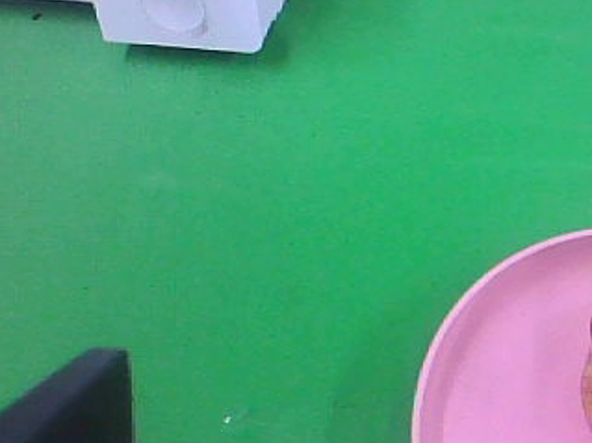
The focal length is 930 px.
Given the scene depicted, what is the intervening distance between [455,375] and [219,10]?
23.9 cm

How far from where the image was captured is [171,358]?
434 mm

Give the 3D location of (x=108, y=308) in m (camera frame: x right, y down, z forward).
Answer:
(-0.087, 0.041, 0.454)

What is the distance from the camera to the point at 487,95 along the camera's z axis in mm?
526

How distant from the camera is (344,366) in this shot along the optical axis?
16.67 inches

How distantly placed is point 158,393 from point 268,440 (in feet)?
0.179

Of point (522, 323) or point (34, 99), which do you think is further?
point (34, 99)

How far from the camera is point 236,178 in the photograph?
49.9cm

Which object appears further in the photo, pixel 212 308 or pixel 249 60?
pixel 249 60

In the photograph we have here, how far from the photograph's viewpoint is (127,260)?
471 millimetres

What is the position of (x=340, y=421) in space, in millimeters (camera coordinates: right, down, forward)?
(20, 86, 406)

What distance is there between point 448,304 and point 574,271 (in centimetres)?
6.2

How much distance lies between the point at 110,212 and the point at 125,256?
3.1 cm

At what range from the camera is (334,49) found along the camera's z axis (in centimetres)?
56.0

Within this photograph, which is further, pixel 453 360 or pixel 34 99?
pixel 34 99

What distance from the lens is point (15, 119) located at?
0.540 m

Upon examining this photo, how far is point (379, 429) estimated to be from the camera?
1.321 feet

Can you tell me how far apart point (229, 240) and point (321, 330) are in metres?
0.073

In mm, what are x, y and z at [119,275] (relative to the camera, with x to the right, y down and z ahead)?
(-84, 26, 466)

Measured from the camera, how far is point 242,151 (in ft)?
1.677

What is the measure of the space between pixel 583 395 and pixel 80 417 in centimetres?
33.1
